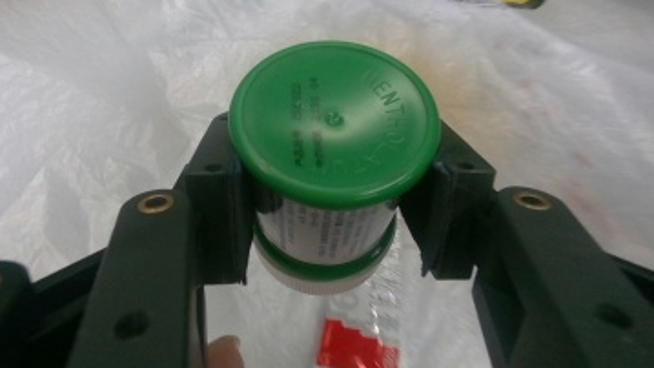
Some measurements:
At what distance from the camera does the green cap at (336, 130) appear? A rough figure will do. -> 0.07 m.
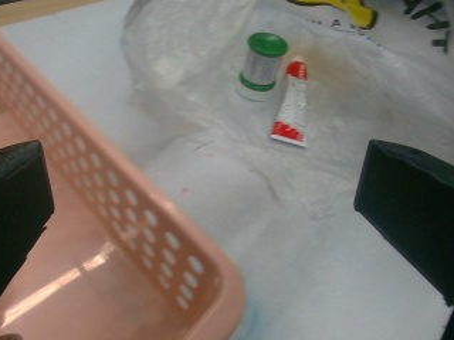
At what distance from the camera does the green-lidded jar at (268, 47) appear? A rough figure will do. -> 0.29 m.
